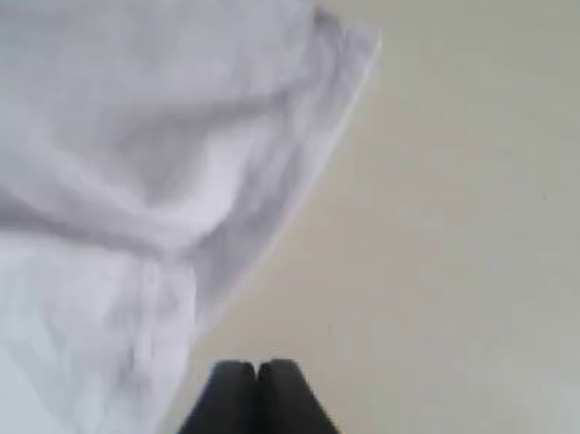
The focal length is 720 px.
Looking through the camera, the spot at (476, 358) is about 0.270 m away.
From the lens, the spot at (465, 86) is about 0.269 m away.
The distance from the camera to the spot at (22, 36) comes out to 0.238 m.
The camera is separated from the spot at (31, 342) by 0.239 m.
